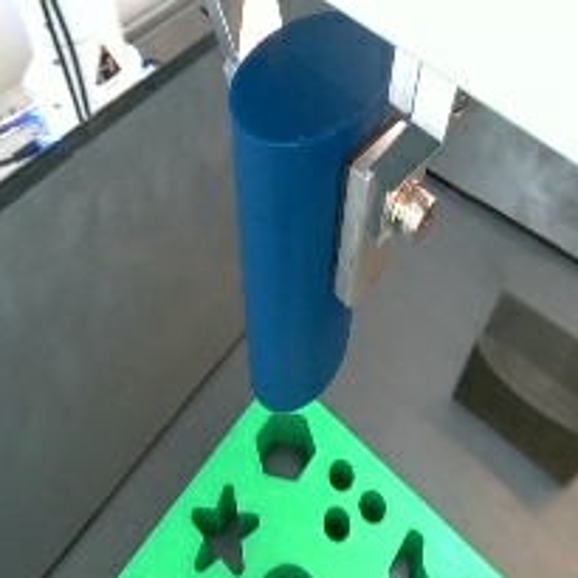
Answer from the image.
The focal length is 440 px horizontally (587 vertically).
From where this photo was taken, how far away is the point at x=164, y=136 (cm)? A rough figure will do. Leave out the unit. 45
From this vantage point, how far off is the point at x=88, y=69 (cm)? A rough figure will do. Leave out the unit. 54
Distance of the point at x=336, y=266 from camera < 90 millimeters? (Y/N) N.
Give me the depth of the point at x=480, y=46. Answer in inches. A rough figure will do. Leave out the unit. 3
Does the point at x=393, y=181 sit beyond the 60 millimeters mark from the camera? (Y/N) Y.
